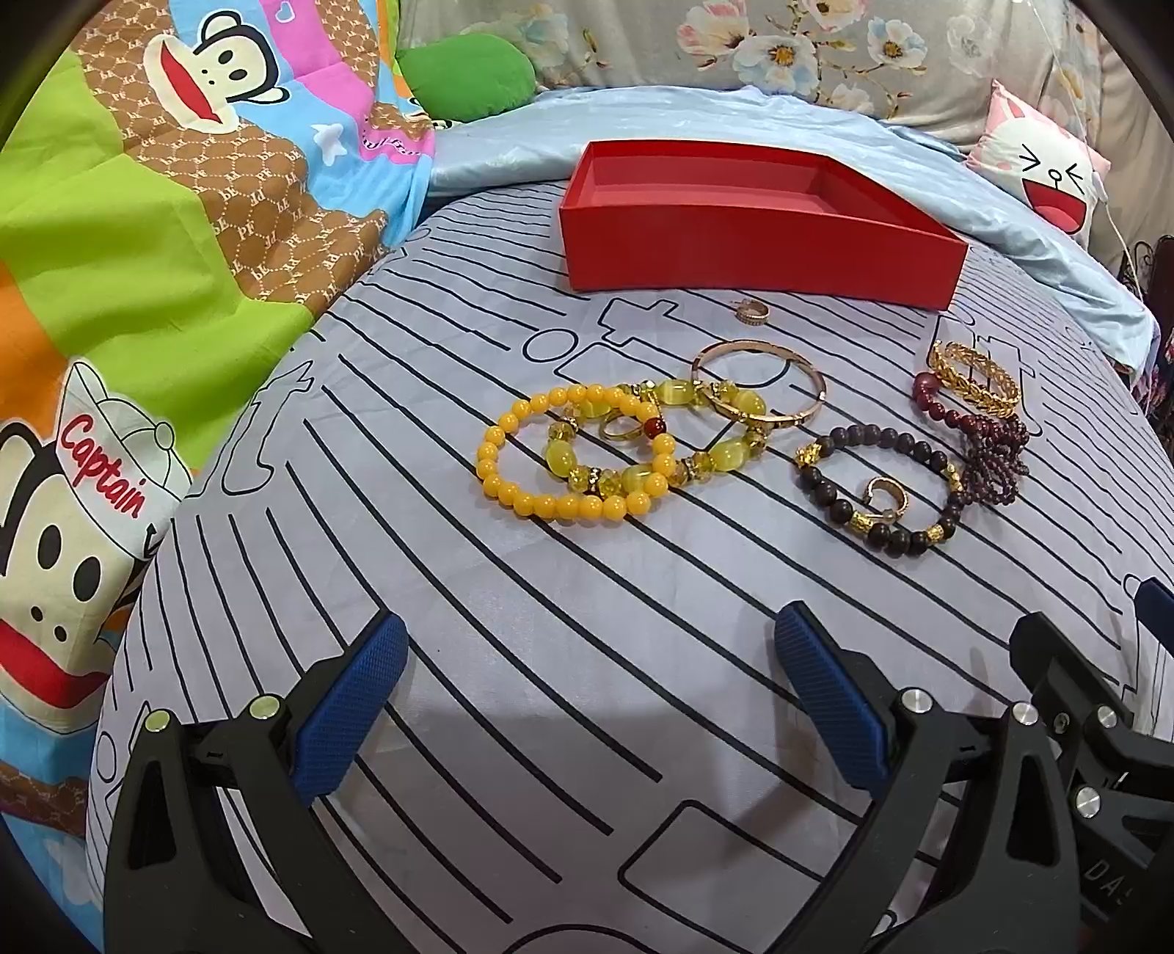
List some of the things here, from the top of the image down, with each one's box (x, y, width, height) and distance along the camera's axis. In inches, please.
red box: [559, 140, 409, 170]; 7.6 in
gold ring: [735, 299, 34, 28]; 8.2 in
gold ring: [691, 339, 135, 92]; 6.6 in
yellow bead bracelet: [476, 384, 200, 138]; 5.7 in
black bead bracelet: [795, 424, 172, 133]; 4.8 in
gold ring: [861, 476, 49, 48]; 5.4 in

